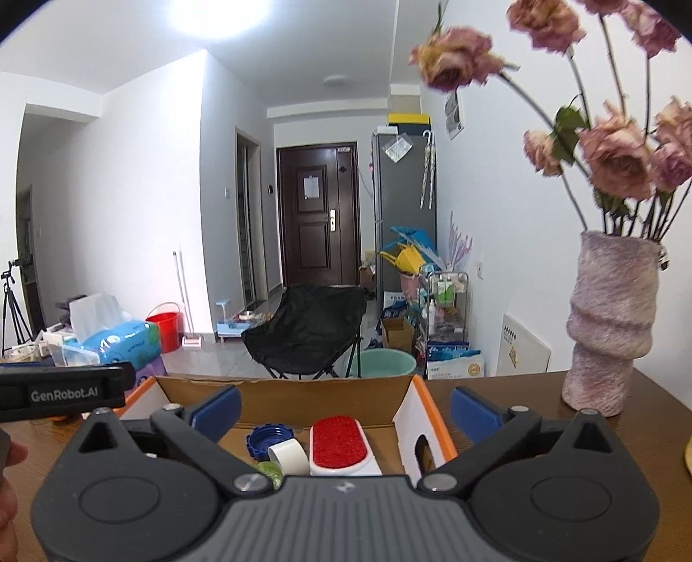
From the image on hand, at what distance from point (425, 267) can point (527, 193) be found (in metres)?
1.145

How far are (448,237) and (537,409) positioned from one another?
7.015ft

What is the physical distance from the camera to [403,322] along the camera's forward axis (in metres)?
2.328

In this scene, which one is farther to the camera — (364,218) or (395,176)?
(364,218)

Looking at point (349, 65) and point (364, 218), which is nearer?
point (349, 65)

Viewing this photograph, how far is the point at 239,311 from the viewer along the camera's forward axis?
331.2cm

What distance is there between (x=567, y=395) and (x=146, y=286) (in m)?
3.139

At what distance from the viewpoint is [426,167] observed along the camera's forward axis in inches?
103.08

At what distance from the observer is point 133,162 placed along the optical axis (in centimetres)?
226.7

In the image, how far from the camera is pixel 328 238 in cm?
456.0

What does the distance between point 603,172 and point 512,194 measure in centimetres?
117.7

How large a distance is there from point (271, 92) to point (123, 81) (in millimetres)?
1913

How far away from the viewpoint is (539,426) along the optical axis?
0.076 m

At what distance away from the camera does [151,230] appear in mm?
2440

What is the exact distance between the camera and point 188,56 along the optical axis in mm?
1969

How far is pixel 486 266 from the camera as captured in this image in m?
1.566

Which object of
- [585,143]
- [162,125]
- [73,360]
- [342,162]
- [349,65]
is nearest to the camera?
[585,143]

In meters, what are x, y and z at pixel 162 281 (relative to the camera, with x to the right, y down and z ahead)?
(-1.672, -0.282, 2.567)

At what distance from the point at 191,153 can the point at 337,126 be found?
2.491 metres

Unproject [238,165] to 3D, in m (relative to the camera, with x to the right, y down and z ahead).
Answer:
(-1.241, -1.675, 3.265)

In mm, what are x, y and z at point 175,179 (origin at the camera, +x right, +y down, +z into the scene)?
(-1475, -1140, 2314)

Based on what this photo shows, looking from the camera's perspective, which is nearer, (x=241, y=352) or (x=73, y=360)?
(x=73, y=360)

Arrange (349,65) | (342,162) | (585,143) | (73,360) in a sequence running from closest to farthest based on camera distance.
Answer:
(585,143)
(73,360)
(349,65)
(342,162)
